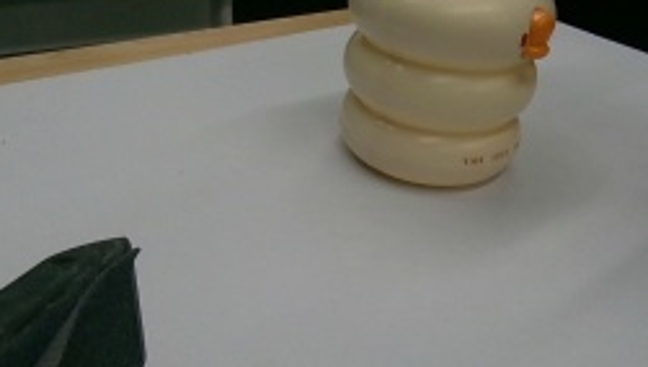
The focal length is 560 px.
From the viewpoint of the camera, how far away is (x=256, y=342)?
203 millimetres

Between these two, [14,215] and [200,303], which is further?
[14,215]

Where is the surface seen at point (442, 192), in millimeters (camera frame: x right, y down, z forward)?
(64, 5, 299)

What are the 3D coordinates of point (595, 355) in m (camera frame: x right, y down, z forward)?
(0.106, 0.067, 0.207)

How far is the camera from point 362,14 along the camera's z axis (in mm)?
272

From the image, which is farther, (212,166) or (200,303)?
(212,166)

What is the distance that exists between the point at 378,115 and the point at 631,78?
30.4 cm

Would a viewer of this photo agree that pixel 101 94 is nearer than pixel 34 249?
No

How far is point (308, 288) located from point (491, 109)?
125 millimetres

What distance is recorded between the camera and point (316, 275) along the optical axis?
23.7 cm

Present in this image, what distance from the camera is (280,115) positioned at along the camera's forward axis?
36.5 centimetres

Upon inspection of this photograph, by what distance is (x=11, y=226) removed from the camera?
251 mm

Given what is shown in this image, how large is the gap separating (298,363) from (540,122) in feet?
0.881

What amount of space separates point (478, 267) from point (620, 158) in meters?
0.166

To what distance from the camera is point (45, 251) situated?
238 millimetres

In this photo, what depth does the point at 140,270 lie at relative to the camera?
0.765ft

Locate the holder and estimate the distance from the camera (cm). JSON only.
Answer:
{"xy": [445, 68], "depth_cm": 26.1}

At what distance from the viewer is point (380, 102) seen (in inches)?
11.08
